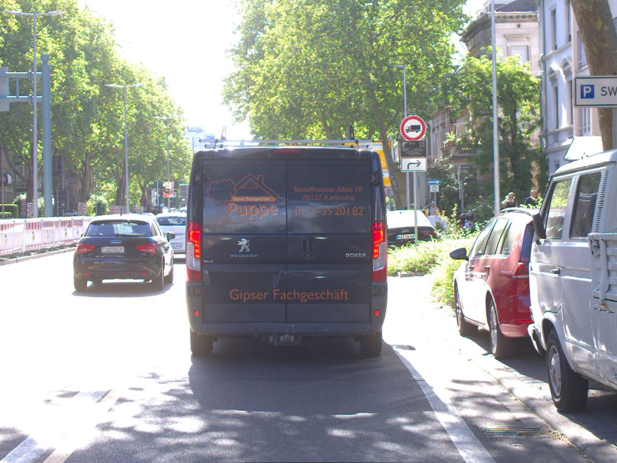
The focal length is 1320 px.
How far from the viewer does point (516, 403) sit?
10635 millimetres

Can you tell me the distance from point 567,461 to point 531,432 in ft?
3.51

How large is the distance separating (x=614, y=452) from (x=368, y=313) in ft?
15.5

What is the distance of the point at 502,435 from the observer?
9.16 meters

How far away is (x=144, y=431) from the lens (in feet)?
29.9

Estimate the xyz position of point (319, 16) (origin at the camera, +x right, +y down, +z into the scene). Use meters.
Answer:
(0.57, -10.98, 67.77)

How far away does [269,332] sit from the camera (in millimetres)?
12665

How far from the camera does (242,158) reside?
12.7 m

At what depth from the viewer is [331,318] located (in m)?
12.8

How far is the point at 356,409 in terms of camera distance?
33.5 ft

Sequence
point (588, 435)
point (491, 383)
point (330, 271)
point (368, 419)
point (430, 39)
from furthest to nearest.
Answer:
point (430, 39) > point (330, 271) > point (491, 383) > point (368, 419) > point (588, 435)

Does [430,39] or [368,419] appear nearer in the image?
[368,419]

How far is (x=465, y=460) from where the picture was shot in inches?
320

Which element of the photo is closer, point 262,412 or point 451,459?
point 451,459

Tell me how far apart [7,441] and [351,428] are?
2353mm

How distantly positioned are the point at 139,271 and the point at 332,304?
38.5ft

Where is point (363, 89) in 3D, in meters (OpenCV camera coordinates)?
(2.79, -7.11, 66.53)

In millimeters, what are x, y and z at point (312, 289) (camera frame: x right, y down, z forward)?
(41, 559, 12772)

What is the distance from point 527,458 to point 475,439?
27.9 inches

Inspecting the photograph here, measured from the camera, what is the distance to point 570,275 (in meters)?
9.24

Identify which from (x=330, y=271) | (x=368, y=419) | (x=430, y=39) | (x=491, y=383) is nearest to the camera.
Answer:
(x=368, y=419)

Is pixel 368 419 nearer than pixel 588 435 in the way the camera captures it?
No

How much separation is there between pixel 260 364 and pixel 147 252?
11340 mm
